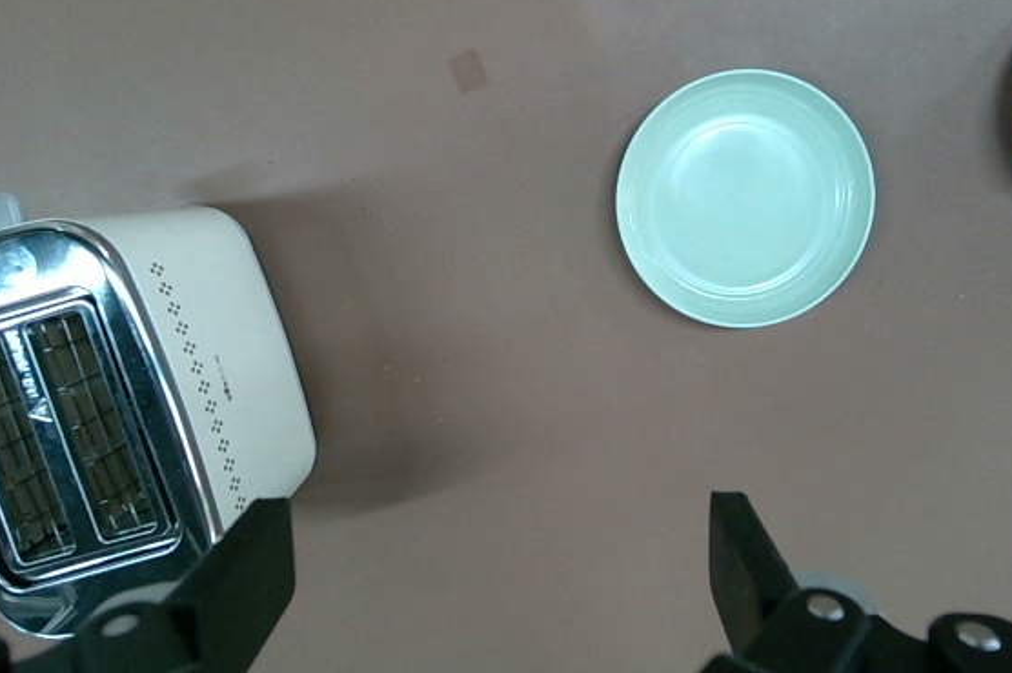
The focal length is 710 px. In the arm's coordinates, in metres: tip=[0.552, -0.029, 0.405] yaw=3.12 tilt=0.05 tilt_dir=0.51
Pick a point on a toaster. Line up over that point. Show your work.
Toaster: at (133, 401)
Going straight down, the gripper lands at: (560, 262)
Error right in the picture: about -0.243 m
Error up in the picture: about -0.052 m
Picture right, in the arm's axes = (cos(yaw), sin(yaw)) = (cos(3.12), sin(3.12)) = (-1.000, 0.022)
Picture up, in the arm's axes = (-sin(yaw), cos(yaw)) = (-0.022, -1.000)
Move = error right * picture right + error up * picture up = -0.243 * (-1.000, 0.022) + (-0.052) * (-0.022, -1.000) = (0.244, 0.047) m
Target = tip + move = (0.552, -0.029) + (0.244, 0.047) = (0.796, 0.018) m
Length of the move = sqrt(0.244^2 + 0.047^2) = 0.248 m
Lined up before moving (within 0.02 m)? 0.248 >= 0.02, so no
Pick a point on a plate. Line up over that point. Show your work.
Plate: at (745, 180)
Going straight down, the gripper lands at: (560, 262)
Error right in the picture: about 0.147 m
Error up in the picture: about 0.064 m
Picture right, in the arm's axes = (cos(yaw), sin(yaw)) = (cos(3.12), sin(3.12)) = (-1.000, 0.022)
Picture up, in the arm's axes = (-sin(yaw), cos(yaw)) = (-0.022, -1.000)
Move = error right * picture right + error up * picture up = 0.147 * (-1.000, 0.022) + 0.064 * (-0.022, -1.000) = (-0.148, -0.061) m
Target = tip + move = (0.552, -0.029) + (-0.148, -0.061) = (0.404, -0.090) m
Length of the move = sqrt((-0.148)^2 + (-0.061)^2) = 0.160 m
Lined up before moving (within 0.02 m)? 0.160 >= 0.02, so no
